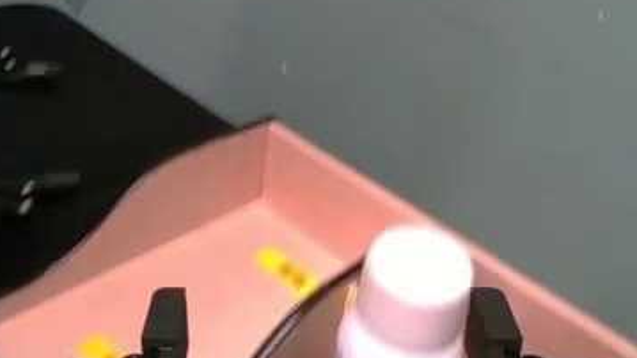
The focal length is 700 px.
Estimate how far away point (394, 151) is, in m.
0.536
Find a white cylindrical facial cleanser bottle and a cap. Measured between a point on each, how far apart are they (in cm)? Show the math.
White cylindrical facial cleanser bottle: at (400, 350), depth ≈ 22.1 cm
Cap: at (412, 302), depth ≈ 21.2 cm
Offset across the image ≈ 1.8 cm
Depth offset = 22.1 − 21.2 = 0.9 cm
Straight-line distance = √(offset across the image² + depth offset²) = √(1.8² + 0.9²) = 2.0 cm
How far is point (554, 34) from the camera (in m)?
0.422
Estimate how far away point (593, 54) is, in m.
0.408
